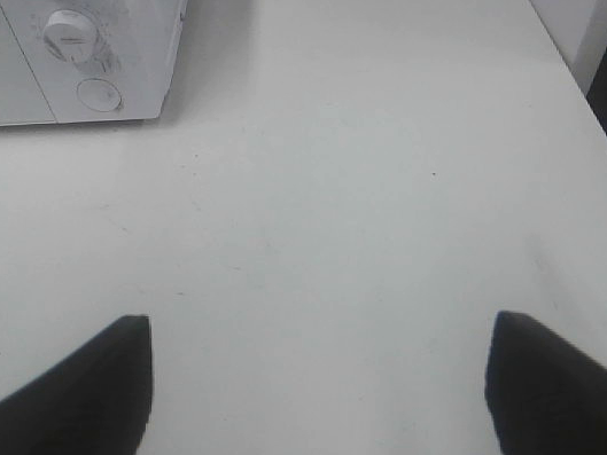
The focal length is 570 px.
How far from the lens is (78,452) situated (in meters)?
0.088

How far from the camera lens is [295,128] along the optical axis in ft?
1.735

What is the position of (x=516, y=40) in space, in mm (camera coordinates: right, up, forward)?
(228, 200, 603)

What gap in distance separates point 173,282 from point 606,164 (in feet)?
1.212

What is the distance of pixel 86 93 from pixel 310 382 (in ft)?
1.025

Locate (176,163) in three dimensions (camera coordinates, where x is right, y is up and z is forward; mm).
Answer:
(-112, 57, 507)

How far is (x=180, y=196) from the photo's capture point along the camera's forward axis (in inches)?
18.94

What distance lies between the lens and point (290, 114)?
54.2 cm

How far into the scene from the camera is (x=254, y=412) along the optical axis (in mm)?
364

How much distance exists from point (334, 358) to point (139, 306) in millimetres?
145

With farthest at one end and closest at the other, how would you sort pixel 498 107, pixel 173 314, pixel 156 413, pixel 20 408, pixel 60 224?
pixel 498 107, pixel 60 224, pixel 173 314, pixel 156 413, pixel 20 408

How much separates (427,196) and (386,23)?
0.866ft

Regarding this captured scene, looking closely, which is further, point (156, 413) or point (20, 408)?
point (156, 413)

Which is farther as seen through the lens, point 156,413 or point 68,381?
point 156,413

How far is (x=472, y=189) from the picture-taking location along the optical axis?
0.471m

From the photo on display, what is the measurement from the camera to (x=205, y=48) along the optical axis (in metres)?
0.616

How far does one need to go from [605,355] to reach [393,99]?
29.5cm

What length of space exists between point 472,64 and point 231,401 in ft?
1.350

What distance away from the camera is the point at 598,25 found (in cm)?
52.9

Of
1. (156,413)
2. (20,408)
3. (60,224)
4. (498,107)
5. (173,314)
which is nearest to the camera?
(20,408)

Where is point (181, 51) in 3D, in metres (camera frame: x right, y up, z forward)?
(-0.130, 0.190, 0.615)

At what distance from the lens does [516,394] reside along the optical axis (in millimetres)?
107

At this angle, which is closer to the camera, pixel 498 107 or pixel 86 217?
pixel 86 217
